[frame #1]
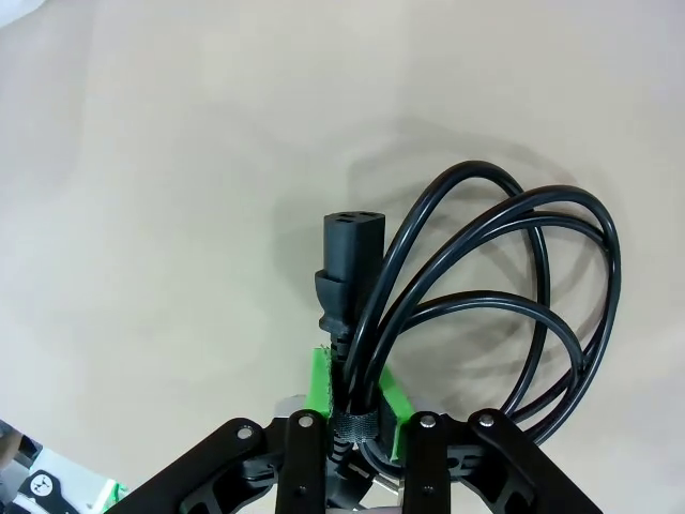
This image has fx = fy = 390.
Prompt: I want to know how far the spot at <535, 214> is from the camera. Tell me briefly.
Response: 13.1 cm or so.

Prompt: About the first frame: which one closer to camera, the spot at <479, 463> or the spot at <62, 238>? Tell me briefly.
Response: The spot at <479, 463>.

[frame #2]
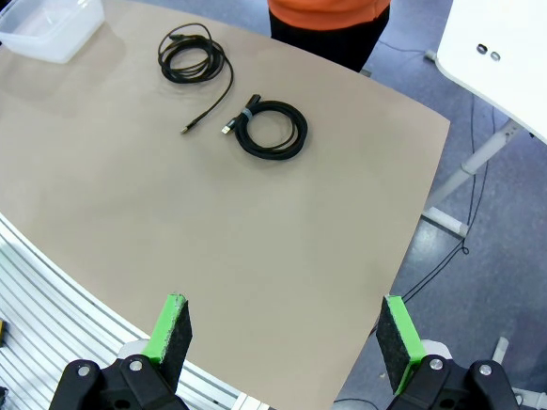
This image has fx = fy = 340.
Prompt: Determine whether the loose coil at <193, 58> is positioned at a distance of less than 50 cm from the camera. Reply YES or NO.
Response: NO

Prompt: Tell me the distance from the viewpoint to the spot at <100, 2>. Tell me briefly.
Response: Roughly 64.0 cm from the viewpoint.

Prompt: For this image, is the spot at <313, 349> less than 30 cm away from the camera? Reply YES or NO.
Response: NO

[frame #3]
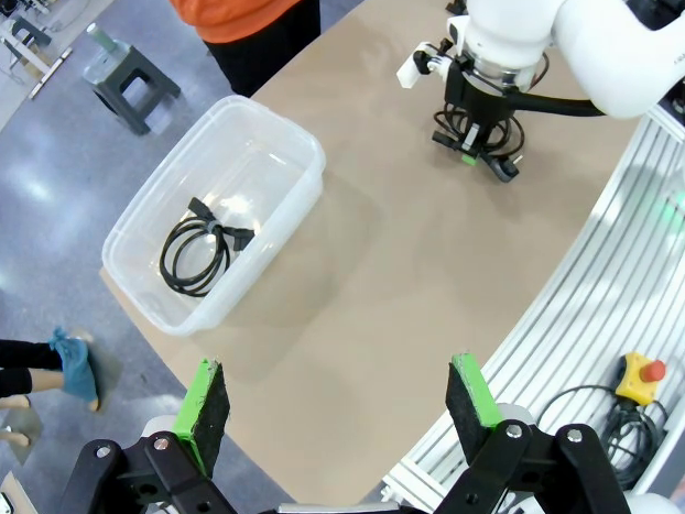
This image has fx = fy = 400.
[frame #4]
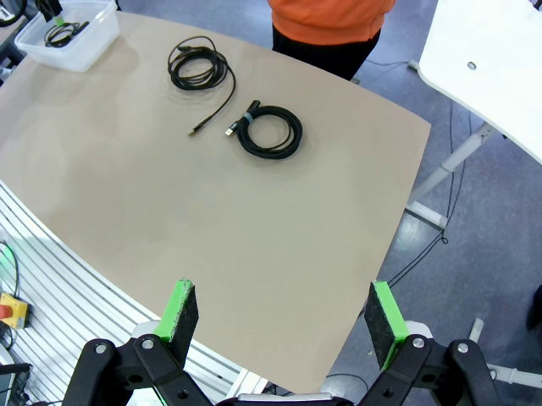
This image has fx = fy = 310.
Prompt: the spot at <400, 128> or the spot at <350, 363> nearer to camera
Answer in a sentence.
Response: The spot at <400, 128> is in front.

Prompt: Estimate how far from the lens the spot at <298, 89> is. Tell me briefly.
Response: Roughly 61.5 cm from the viewpoint.

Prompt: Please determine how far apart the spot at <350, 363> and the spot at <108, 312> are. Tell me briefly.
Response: ~111.3 cm

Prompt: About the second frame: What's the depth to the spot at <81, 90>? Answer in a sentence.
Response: It's roughly 63.0 cm from the lens.

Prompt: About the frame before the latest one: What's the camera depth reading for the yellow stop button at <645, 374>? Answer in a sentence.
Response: It's roughly 52.2 cm from the lens.

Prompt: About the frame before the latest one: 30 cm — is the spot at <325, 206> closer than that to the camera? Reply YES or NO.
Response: NO

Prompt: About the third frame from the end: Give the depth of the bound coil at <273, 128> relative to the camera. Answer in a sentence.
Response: The bound coil at <273, 128> sits about 58.9 cm away.

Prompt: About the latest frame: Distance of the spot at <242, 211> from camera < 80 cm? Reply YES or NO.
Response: YES

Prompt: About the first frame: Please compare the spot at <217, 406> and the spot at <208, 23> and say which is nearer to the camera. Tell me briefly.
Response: Looks like the spot at <208, 23>.

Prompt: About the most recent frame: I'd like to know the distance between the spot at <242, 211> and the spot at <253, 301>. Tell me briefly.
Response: Estimated: 15.7 cm.

